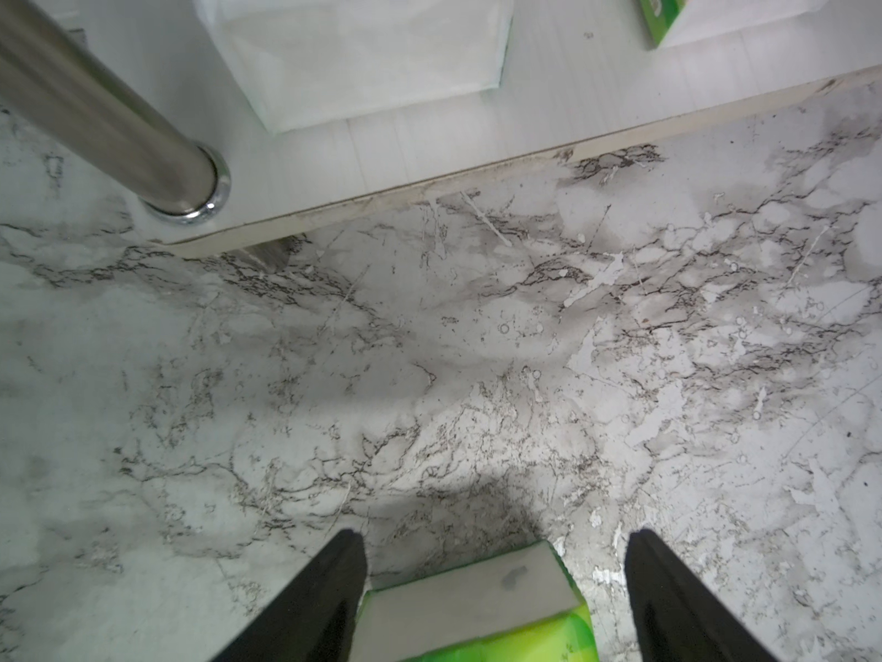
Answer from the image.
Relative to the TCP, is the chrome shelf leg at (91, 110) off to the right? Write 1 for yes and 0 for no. 0
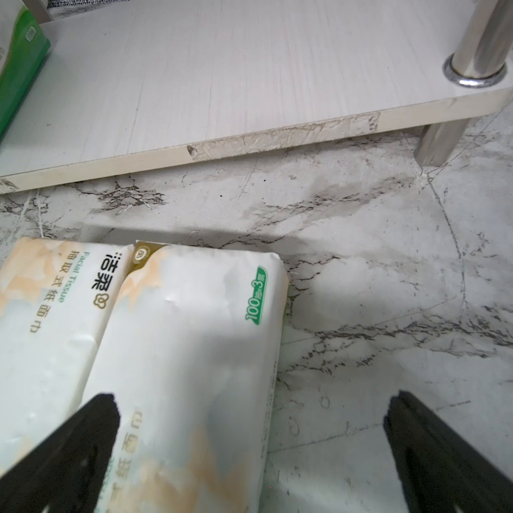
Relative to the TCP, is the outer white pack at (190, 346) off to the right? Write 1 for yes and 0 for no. 0
